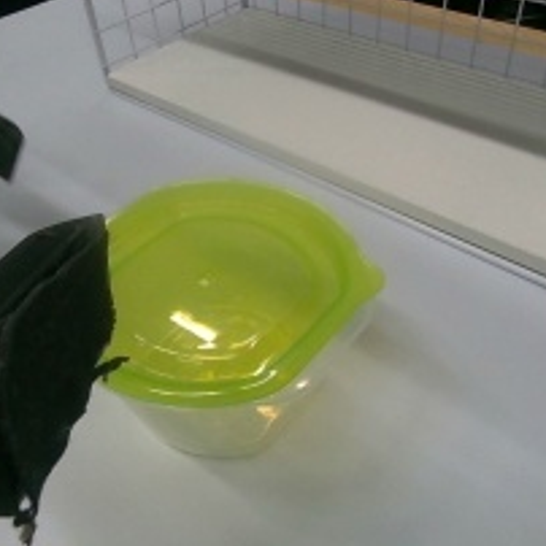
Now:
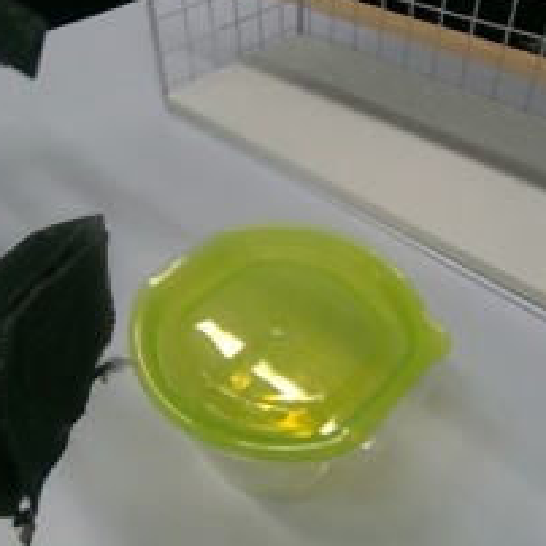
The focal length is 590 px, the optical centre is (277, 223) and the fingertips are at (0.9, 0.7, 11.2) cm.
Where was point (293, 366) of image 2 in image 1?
[223, 315]
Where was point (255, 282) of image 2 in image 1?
[185, 237]
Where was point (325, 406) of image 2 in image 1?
[255, 351]
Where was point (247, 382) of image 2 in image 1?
[174, 334]
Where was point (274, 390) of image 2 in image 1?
[202, 340]
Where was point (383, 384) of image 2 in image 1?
[314, 324]
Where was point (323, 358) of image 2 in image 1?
[253, 305]
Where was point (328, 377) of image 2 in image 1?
[259, 323]
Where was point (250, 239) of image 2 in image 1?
[180, 196]
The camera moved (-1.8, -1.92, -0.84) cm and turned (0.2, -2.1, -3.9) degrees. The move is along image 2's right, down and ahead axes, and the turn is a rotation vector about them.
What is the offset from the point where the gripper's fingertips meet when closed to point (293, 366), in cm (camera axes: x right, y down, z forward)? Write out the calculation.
In image 1: (223, 315)
Lens distortion: small
Without the rotation = (223, 315) rotated by (-0.2, 2.1, 3.9) degrees = (239, 314)
Parallax in x = 239 - 293 = -54 px
Pixels from centre = 239 - 277 = -38 px
Depth = (focal length × move right - pixels from centre × move ahead) / parallax = (590 × (-1.8) - (-38) × (-0.84)) / (-54) = (-1062 - 31.92) / (-54) = -1093.92 / (-54) = 20.3 cm
Right of the camera = (x - centre x) × depth / focal length = (293 - 277) × 20.3 / 590 = 0.6 cm
Down from the camera = (y - centre y) × depth / focal length = (366 - 223) × 20.3 / 590 = 4.9 cm
Offset = (right, down, depth) - fingertips = (0.6, 4.9, 20.3) - (0.9, 0.7, 11.2) = (-0.3, 4.2, 9.1) cm
Between the fingers? no
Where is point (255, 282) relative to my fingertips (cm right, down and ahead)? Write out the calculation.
In image 1: (185, 237)
Lens distortion: small
Without the rotation = (185, 237) rotated by (-0.2, 2.1, 3.9) degrees = (206, 233)
Parallax in x = 206 - 255 = -49 px
Pixels from centre = 206 - 277 = -71 px
Depth = (focal length × move right - pixels from centre × move ahead) / parallax = (590 × (-1.8) - (-71) × (-0.84)) / (-49) = (-1062 - 59.64) / (-49) = -1121.64 / (-49) = 22.9 cm
Right of the camera = (x - centre x) × depth / focal length = (255 - 277) × 22.9 / 590 = -0.9 cm
Down from the camera = (y - centre y) × depth / focal length = (282 - 223) × 22.9 / 590 = 2.3 cm
Offset = (right, down, depth) - fingertips = (-0.9, 2.3, 22.9) - (0.9, 0.7, 11.2) = (-1.8, 1.6, 11.7) cm
Between the fingers? no
